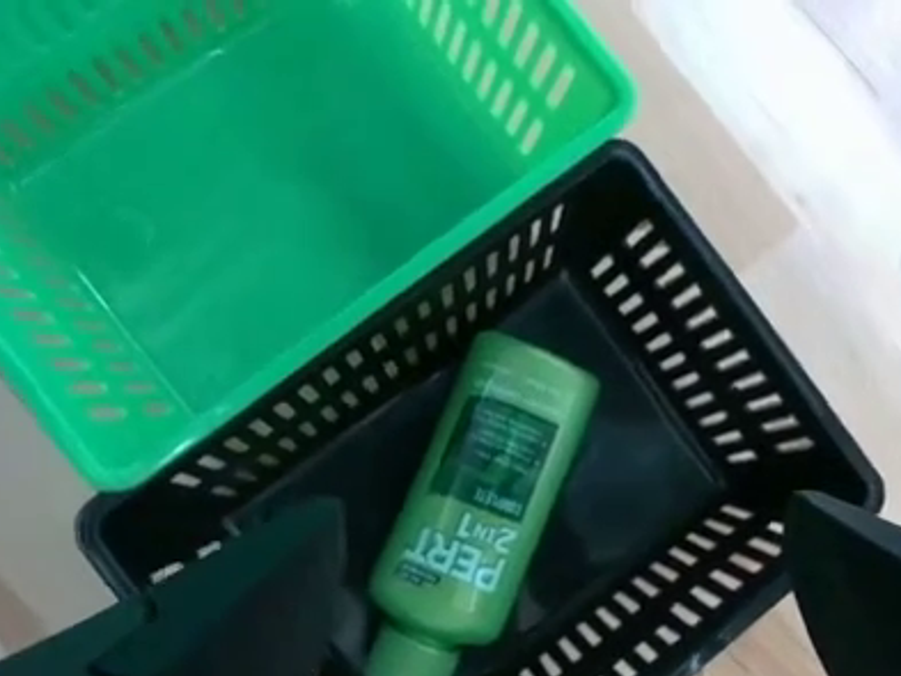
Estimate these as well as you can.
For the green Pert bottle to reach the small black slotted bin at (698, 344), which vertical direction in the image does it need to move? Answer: up
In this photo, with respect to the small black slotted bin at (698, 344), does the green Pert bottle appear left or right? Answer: left
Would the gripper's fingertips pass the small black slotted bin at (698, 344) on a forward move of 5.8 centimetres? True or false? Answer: false
